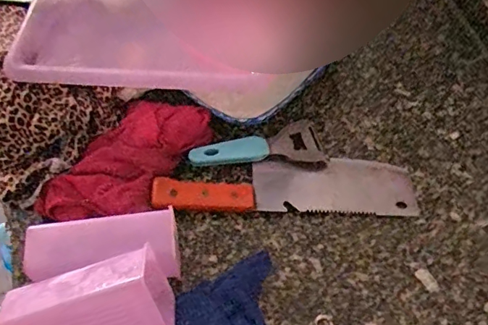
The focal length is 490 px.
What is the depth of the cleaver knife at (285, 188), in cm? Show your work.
Edge pixels: (152, 183), (414, 189)
Physical size across the line of sight ≈ 26.7 cm
Size in the image = sqrt((414 - 152)^2 + (189 - 183)^2) = 262 px
Distance from the camera = focal length * physical size / size in the image = 490 * 26.7 / 262 = 49.9 cm
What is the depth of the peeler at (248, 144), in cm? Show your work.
Edge pixels: (187, 154), (323, 151)
Physical size across the line of sight ≈ 14.3 cm
Size in the image = sqrt((323 - 187)^2 + (154 - 151)^2) = 136 px
Distance from the camera = focal length * physical size / size in the image = 490 * 14.3 / 136 = 51.5 cm
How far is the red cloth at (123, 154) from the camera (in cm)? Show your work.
Edge pixels: (71, 220), (195, 105)
Physical size across the line of sight ≈ 16.8 cm
Size in the image = sqrt((195 - 71)^2 + (220 - 105)^2) = 169 px
Distance from the camera = focal length * physical size / size in the image = 490 * 16.8 / 169 = 48.7 cm
